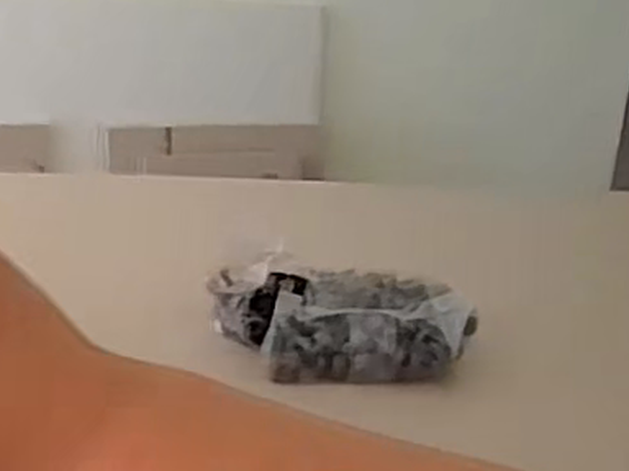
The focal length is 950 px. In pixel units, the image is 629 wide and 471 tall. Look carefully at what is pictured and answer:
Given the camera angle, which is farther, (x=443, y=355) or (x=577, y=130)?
(x=577, y=130)

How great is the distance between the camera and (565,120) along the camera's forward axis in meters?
2.002

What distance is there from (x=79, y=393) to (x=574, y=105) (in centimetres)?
184.8

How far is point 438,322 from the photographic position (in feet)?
1.290

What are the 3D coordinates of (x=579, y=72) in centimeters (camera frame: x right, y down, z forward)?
(54.2, -33.4, 196.0)

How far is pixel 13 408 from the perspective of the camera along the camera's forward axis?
0.809 feet

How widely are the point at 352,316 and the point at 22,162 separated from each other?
1.048 meters

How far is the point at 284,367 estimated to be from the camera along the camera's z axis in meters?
0.381

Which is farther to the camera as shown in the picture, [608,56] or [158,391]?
[608,56]

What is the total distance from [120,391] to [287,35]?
134.3cm

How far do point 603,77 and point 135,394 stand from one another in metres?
1.786

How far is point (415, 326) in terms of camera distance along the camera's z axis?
39.6 cm

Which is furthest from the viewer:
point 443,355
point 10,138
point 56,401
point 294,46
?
point 294,46

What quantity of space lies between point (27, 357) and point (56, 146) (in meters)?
1.159

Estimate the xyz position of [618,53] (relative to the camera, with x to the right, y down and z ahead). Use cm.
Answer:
(58.9, -35.4, 185.5)

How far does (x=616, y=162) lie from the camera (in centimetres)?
187.0

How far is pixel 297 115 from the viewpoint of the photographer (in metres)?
1.564

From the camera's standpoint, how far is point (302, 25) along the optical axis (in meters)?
1.519

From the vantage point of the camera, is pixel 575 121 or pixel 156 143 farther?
pixel 575 121

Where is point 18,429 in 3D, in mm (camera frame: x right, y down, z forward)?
(-77, 50, 246)

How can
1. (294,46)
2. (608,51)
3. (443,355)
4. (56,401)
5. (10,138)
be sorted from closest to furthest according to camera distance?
(56,401) → (443,355) → (10,138) → (294,46) → (608,51)

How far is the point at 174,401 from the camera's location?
0.256 m

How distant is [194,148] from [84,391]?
45.75 inches
